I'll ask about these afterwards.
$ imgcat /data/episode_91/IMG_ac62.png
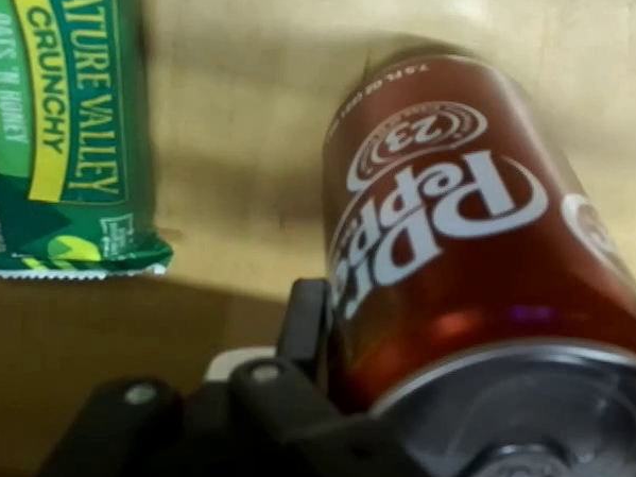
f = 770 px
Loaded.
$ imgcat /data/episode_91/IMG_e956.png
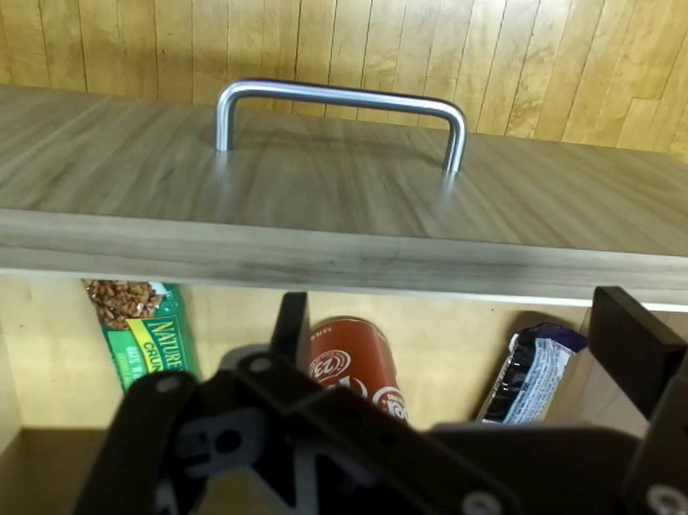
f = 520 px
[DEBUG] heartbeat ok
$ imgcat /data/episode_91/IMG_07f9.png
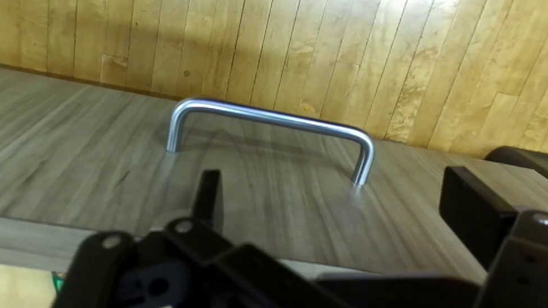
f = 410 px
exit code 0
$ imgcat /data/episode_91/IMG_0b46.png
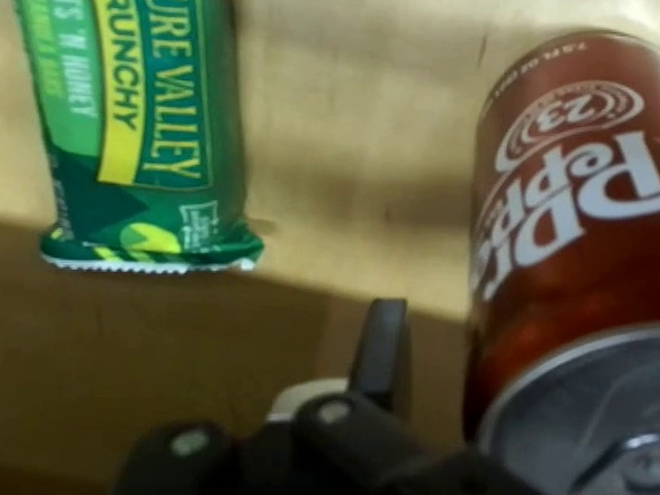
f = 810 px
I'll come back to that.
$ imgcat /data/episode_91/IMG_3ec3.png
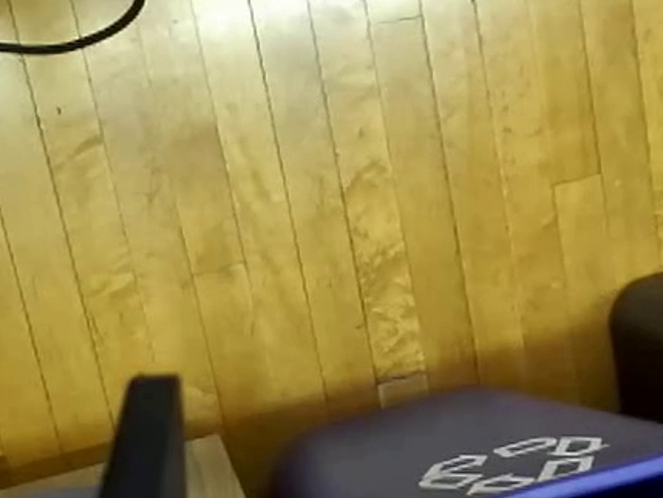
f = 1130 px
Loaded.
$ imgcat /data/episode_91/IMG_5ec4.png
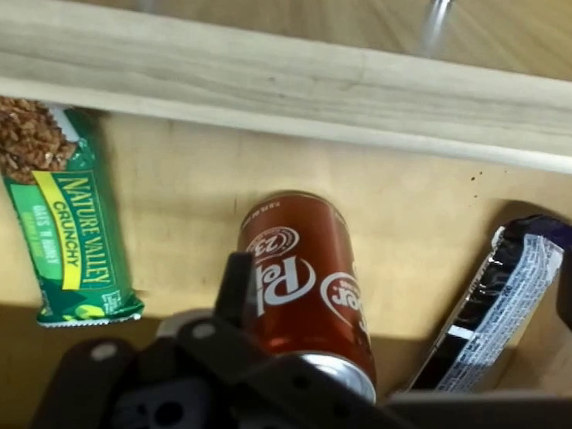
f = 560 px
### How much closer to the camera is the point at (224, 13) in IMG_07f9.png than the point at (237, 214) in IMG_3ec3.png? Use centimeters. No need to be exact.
30 cm

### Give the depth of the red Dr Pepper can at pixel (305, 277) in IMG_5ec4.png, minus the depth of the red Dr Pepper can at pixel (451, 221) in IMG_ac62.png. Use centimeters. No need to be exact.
8 cm

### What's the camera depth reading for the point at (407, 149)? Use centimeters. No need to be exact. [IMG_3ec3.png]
Roughly 121 cm

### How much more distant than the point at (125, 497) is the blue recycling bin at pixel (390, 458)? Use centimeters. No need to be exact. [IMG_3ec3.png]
Roughly 87 cm

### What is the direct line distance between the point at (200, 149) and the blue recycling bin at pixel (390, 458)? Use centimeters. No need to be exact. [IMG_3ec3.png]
Roughly 38 cm

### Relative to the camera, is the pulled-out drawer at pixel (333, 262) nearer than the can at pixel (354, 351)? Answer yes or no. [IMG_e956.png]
Yes

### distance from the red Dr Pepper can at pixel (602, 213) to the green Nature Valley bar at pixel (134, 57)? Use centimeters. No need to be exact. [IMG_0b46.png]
Roughly 10 cm

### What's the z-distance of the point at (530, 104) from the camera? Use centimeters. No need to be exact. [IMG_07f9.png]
Roughly 104 cm

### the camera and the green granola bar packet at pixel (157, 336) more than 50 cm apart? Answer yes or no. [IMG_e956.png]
No

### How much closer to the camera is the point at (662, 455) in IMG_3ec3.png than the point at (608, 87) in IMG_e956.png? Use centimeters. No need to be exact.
19 cm

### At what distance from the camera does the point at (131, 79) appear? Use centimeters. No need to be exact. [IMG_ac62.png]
Roughly 19 cm

